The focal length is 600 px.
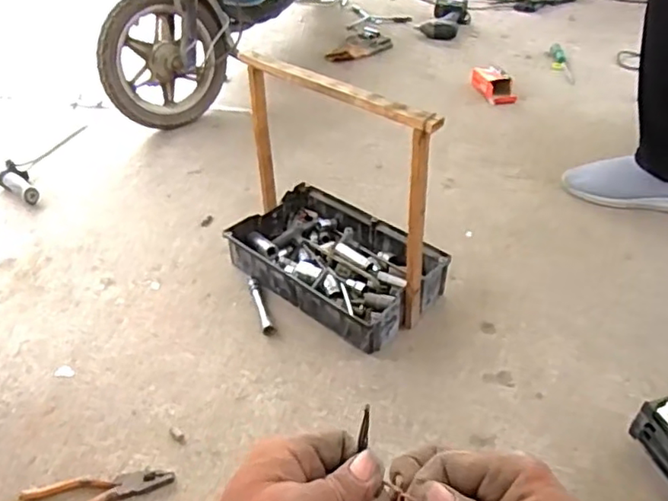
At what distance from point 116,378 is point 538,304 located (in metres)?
0.67

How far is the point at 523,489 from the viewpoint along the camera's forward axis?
0.30 metres

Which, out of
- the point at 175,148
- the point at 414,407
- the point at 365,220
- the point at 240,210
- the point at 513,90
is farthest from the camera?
the point at 513,90

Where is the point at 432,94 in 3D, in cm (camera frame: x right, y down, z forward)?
(24.6, -38.8, 148.7)

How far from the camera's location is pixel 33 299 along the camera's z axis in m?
1.00

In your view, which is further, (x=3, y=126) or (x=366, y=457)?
(x=3, y=126)

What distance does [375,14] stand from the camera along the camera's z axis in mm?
1897

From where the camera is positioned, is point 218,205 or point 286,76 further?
point 218,205

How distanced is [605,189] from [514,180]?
0.568 ft

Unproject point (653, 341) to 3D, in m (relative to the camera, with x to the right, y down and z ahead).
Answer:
(0.484, 0.138, 0.902)

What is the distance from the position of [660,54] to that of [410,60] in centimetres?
76.1

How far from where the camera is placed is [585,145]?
1.31 metres

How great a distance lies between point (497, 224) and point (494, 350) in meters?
0.30

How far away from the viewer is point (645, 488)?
73.7cm

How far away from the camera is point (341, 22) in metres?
1.84

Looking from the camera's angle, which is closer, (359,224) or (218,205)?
(359,224)

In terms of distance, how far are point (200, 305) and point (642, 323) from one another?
27.78 inches

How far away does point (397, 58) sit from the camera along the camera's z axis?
5.440 ft

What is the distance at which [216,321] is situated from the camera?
0.97 meters

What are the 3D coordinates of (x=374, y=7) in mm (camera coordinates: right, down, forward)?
(133, -796, 1952)

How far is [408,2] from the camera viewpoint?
1961 millimetres

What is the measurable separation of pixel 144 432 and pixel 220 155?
69.5 centimetres

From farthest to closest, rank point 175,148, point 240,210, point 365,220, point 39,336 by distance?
point 175,148 > point 240,210 > point 365,220 > point 39,336
